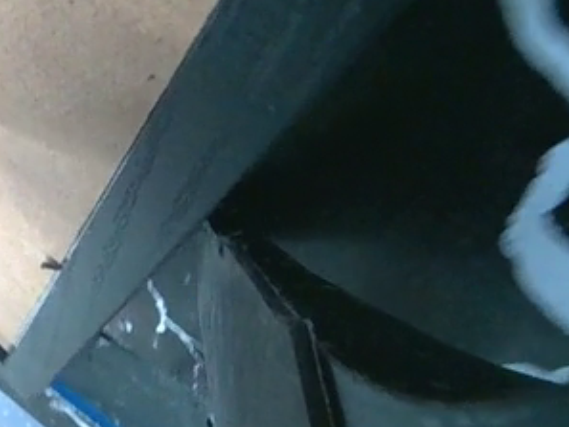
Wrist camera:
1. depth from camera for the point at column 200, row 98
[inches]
~5.0 inches.
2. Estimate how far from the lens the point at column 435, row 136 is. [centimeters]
~10.9 centimeters.
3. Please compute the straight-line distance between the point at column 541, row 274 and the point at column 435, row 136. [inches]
~0.9 inches.
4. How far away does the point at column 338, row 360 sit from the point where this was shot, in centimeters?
~8.2 centimeters.
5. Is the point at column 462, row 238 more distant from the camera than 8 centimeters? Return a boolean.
True
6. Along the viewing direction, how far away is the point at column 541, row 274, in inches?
~4.6 inches.
